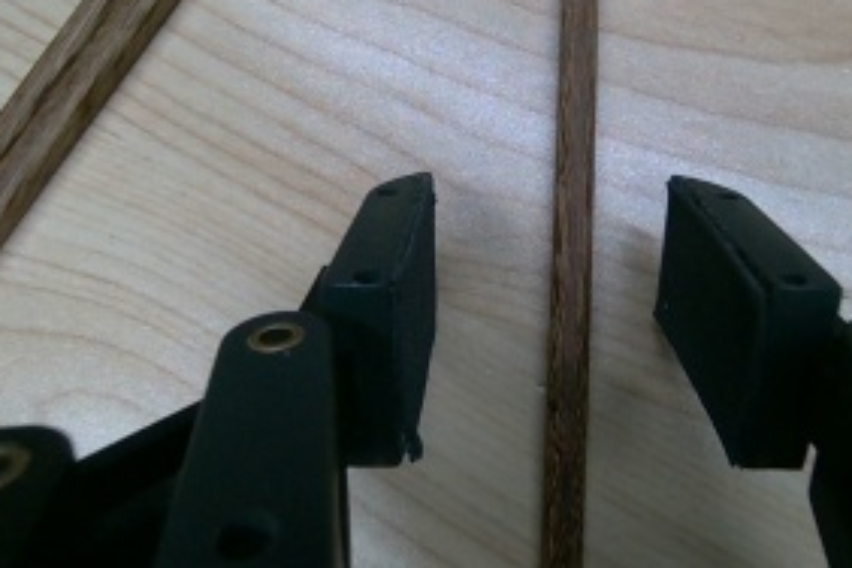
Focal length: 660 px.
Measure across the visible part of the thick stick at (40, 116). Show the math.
Real size ≈ 1.4 cm
Opposite edges: (13, 96), (74, 141)
Size in pixels = √((74 − 13)² + (141 − 96)²) = 76 px
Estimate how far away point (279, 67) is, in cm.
12.5
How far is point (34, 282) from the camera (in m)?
0.113
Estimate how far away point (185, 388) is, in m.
0.108
